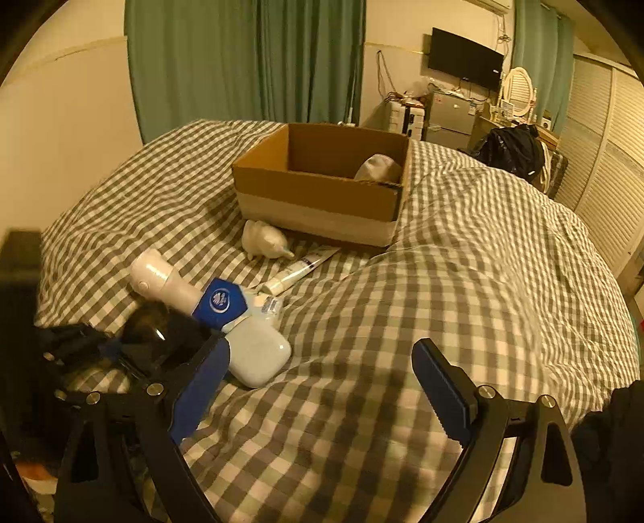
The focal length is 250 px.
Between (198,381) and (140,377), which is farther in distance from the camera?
(140,377)

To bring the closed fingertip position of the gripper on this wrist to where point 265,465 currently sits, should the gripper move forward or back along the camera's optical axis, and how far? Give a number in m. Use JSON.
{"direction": "back", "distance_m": 0.034}

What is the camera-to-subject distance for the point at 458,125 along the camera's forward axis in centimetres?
150.7

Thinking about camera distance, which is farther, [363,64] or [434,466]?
[363,64]

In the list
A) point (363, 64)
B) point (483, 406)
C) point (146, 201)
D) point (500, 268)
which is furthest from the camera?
point (363, 64)

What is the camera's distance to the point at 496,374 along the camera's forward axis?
10.7cm

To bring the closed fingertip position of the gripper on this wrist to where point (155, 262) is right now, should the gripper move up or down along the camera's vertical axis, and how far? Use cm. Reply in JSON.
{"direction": "up", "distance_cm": 4.4}

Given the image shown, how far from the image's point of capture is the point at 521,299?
177 millimetres

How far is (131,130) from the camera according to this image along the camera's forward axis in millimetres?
598

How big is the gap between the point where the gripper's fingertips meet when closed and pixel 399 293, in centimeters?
7.9

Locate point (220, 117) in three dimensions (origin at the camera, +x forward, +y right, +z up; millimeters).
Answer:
(1270, -646, 976)

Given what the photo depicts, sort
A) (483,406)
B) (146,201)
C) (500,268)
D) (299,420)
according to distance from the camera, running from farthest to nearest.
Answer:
(146,201)
(500,268)
(299,420)
(483,406)

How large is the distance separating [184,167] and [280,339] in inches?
14.97

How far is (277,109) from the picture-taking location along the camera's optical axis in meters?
1.957

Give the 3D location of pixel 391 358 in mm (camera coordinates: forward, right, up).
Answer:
(131, 40, -50)

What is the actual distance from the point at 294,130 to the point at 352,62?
202.6 centimetres

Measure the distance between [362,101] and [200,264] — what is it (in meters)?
2.218

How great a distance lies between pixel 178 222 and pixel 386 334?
27.9cm

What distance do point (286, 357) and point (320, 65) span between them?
241.8cm

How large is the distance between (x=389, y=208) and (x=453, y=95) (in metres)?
1.942

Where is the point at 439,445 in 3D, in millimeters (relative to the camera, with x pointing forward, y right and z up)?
(89, 58, -86)

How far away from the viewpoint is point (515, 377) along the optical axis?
4.12 inches

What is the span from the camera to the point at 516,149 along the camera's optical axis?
91.5cm

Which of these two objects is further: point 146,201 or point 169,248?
point 146,201

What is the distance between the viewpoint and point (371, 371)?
130 millimetres

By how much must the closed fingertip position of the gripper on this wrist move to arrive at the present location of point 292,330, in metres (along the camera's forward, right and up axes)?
(0.069, -0.025, -0.012)

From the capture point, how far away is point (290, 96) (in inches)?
74.27
